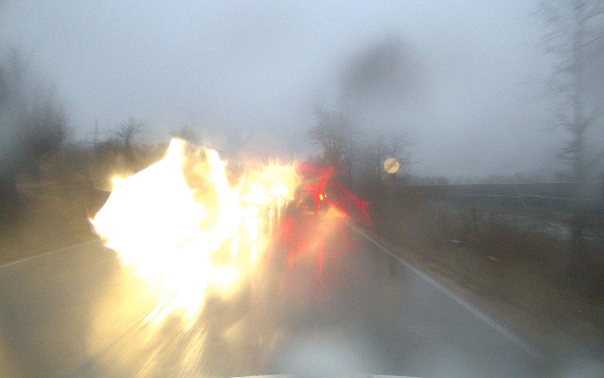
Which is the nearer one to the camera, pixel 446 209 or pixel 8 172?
pixel 8 172

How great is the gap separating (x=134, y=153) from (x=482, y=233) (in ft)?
75.2

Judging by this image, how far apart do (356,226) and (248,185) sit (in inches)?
906

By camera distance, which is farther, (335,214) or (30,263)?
(335,214)

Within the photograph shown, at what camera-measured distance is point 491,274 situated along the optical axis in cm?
949

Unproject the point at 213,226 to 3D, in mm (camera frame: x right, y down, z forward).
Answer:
(-3095, 1289, 16774)

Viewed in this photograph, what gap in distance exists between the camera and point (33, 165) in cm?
1958

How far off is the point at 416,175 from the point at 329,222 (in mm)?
3695

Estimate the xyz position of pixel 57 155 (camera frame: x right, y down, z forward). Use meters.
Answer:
(-10.78, -1.26, 21.95)

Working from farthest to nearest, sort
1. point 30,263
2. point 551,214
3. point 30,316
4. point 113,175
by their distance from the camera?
point 113,175
point 551,214
point 30,263
point 30,316

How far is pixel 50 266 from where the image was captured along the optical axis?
9647 millimetres

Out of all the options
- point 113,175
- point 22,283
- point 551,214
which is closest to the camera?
point 22,283

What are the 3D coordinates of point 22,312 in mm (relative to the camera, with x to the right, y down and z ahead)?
(-3403, 1443, 6083)

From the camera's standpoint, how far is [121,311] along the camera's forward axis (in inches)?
248

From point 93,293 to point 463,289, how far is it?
5.50 meters

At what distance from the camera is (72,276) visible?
28.4 feet

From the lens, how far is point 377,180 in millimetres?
19088

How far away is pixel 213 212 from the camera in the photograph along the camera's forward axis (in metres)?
16.9

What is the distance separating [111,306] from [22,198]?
14.4 meters

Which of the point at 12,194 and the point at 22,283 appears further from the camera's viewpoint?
the point at 12,194

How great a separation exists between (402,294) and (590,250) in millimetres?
8563

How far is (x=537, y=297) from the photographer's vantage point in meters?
7.42

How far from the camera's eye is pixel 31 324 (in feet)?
18.6
